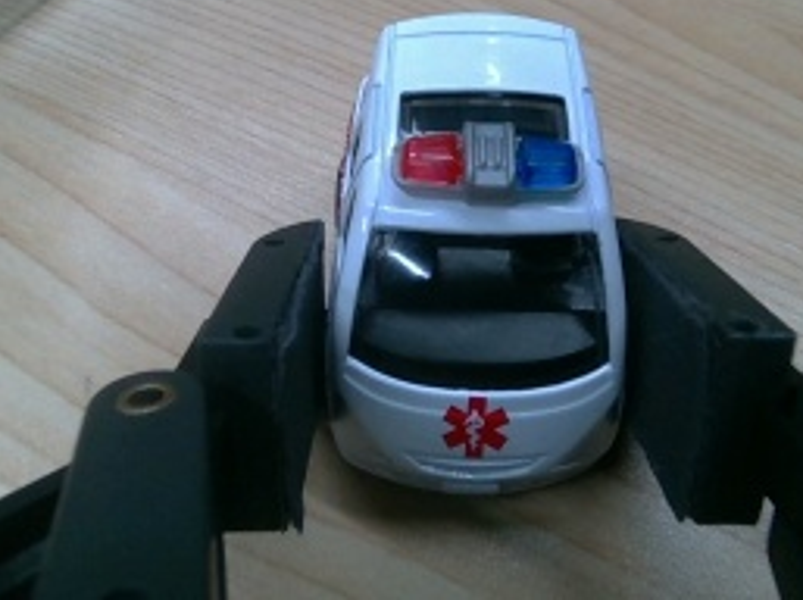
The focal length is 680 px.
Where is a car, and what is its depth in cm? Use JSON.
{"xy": [476, 301], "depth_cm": 8.0}
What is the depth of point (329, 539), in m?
0.096
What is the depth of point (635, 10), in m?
0.153
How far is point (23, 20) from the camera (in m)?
0.152
